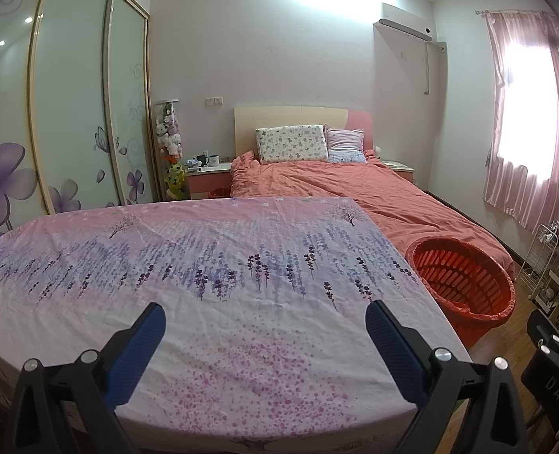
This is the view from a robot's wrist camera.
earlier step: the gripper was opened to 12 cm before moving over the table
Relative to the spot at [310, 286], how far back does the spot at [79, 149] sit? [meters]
By about 0.676 m.
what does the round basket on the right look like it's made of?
it looks like it's made of plastic.
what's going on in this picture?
it's a bedroom seen over a big table covered with a floral cloth, with a bed, a laundry basket and a wardrobe around it and dark gripper parts at the bottom edge.
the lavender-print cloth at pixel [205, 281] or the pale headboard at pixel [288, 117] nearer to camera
The lavender-print cloth is in front.
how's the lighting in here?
bright, with the window washed out
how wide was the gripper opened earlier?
it was opened to 12 cm.
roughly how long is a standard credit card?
about 8.6 cm
